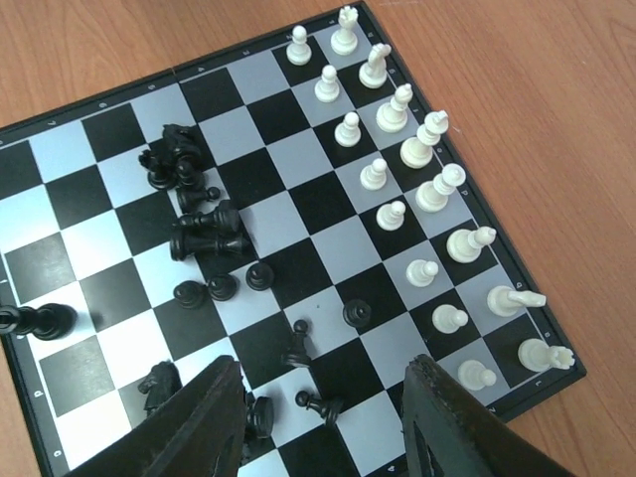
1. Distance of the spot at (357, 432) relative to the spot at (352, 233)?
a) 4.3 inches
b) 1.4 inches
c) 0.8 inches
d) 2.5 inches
a)
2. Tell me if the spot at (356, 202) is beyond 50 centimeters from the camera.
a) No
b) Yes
a)
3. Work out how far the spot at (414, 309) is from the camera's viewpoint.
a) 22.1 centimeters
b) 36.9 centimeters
a)
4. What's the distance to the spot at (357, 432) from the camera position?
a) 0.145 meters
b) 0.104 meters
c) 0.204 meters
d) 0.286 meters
c)
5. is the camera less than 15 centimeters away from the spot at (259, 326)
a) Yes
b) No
b)
